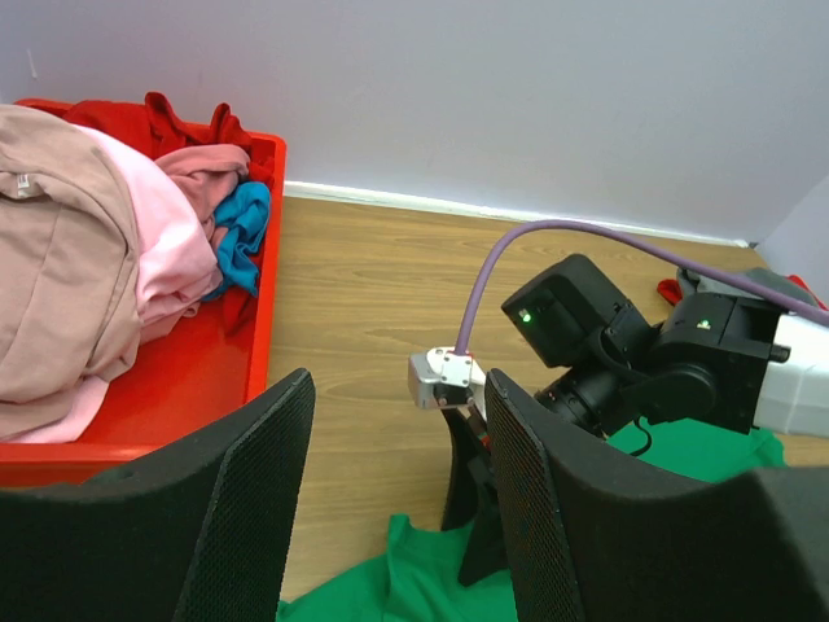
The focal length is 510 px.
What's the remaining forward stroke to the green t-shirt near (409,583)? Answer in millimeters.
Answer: 12 mm or so.
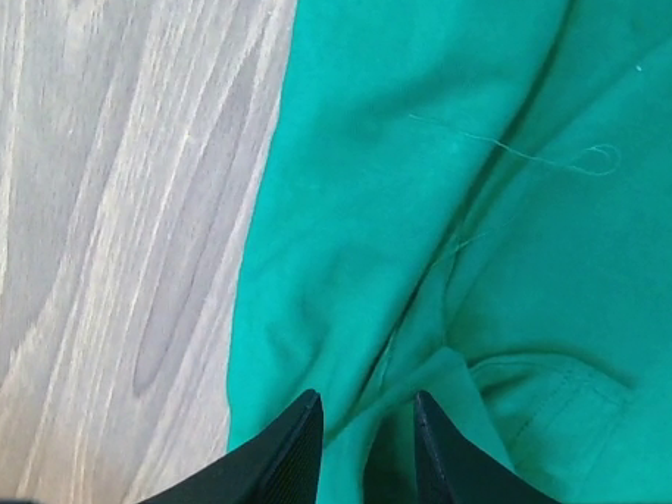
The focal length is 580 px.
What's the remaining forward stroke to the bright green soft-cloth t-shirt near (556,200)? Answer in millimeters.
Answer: 58 mm or so.
